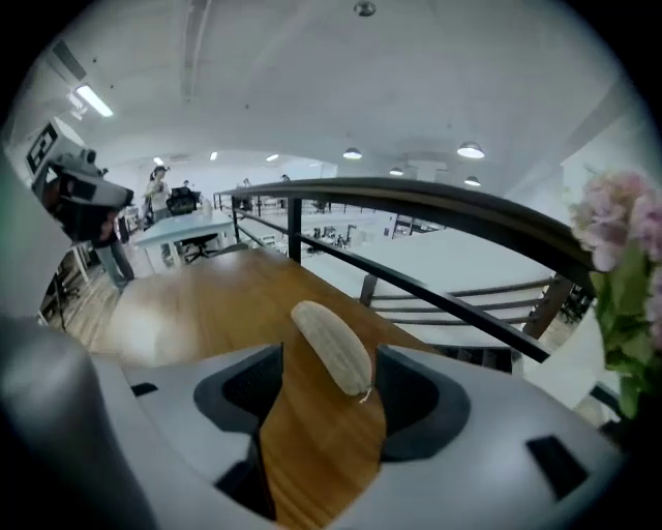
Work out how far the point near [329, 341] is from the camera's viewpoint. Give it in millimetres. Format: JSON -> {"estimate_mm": 201}
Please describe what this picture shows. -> A wide-angle view from a gripper shows a pale, elongated object on a brown wooden surface beside a dark railing, with pink flowers to the right and people in a bright indoor space beyond.
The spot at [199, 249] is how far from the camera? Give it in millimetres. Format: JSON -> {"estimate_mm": 2048}
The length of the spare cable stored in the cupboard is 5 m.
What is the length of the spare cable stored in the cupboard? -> The spare cable is 5 m long.
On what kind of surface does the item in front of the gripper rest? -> A brown wooden tabletop.
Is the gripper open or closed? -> It is open.
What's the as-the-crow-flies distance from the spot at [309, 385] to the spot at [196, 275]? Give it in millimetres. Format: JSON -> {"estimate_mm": 473}
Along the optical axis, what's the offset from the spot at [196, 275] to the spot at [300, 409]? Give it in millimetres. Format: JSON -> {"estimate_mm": -249}
